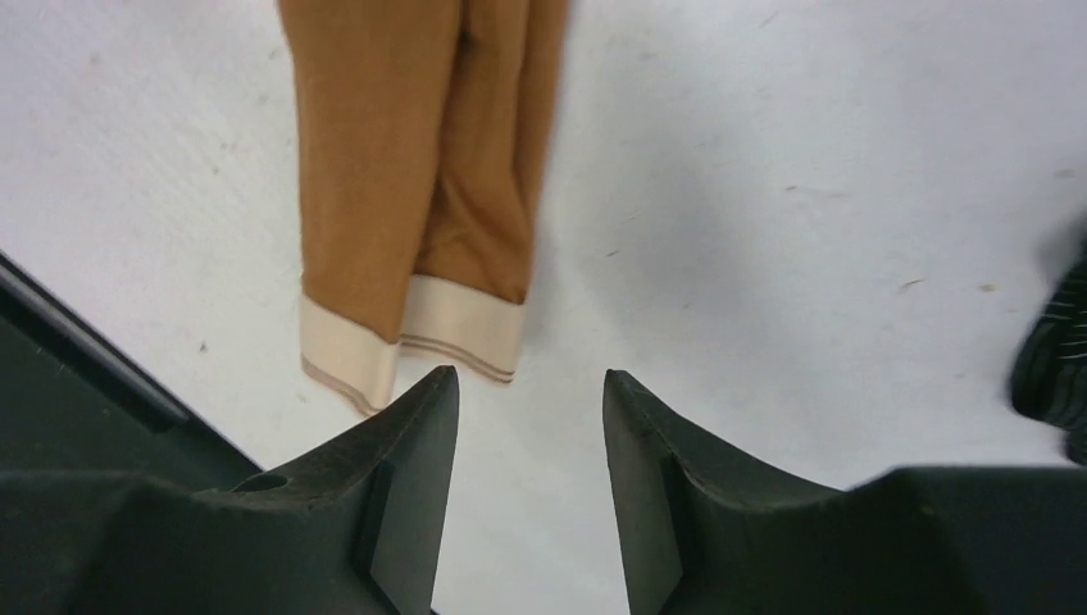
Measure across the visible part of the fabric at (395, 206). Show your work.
True size ≈ 8.4 cm
Edge pixels: (301, 206), (536, 206)
Size in pixels = 536 − 301 = 235 px
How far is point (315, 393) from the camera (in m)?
0.268
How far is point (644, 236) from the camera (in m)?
0.215
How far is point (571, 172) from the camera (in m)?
0.204
